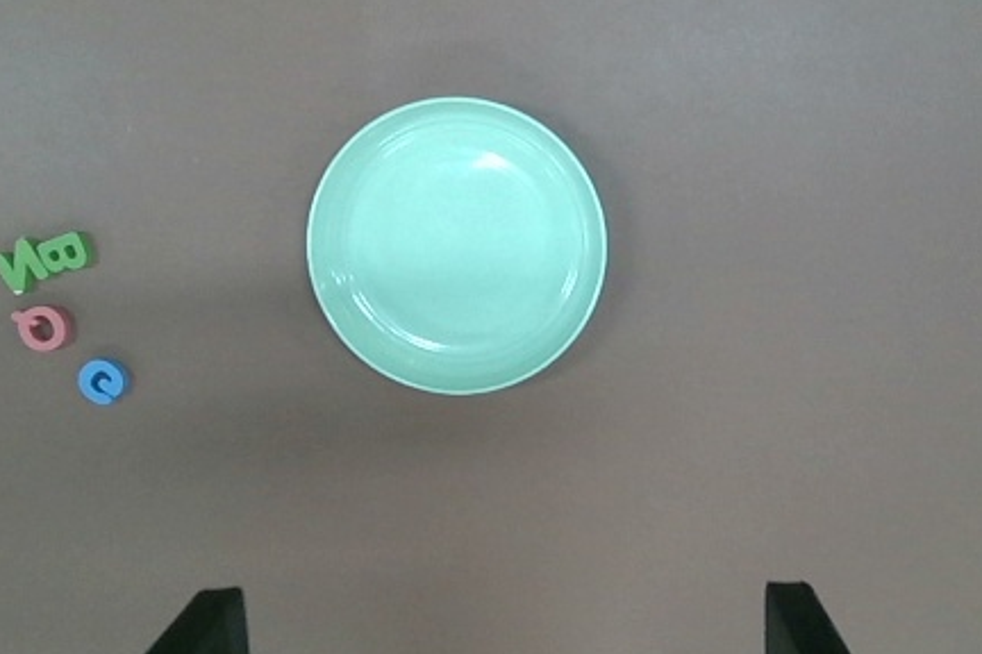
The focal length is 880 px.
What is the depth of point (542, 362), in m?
0.594
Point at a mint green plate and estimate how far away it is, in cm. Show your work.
Pixel: (455, 230)
Opposite edges: (308, 246), (605, 246)
Size in pixels = 605 - 308 = 297 px
True size ~ 19.8 cm
Distance from the camera = focal length * true size / size in pixels = 880 * 19.8 / 297 = 58.7 cm
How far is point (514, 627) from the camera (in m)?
0.650
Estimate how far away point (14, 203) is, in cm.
60.4
